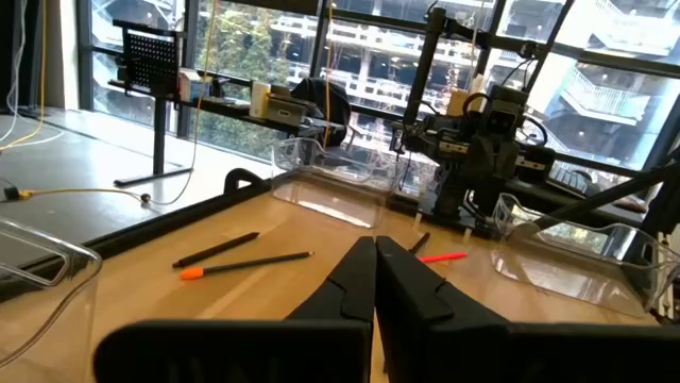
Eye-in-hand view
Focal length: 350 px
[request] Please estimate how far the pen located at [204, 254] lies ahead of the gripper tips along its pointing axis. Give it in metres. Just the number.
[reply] 0.295
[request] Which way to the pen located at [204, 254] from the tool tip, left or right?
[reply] left
